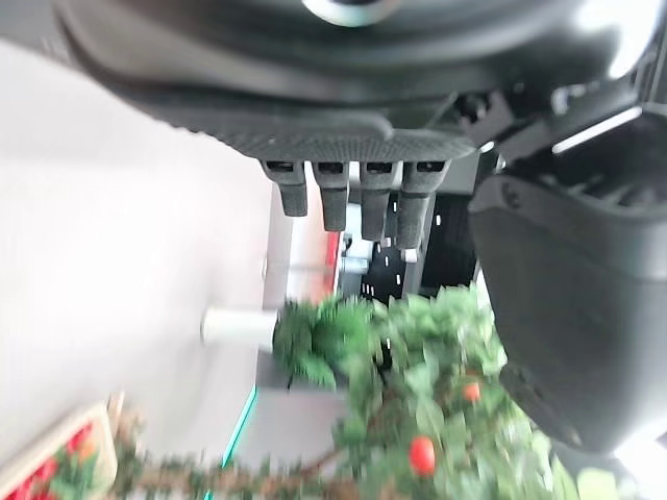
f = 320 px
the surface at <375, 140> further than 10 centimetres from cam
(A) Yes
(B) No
B
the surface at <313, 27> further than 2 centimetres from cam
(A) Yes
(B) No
A
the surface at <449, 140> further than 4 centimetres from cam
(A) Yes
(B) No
A
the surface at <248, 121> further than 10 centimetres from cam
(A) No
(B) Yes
A
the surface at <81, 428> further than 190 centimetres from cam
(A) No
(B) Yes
A
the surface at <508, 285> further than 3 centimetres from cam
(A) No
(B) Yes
B
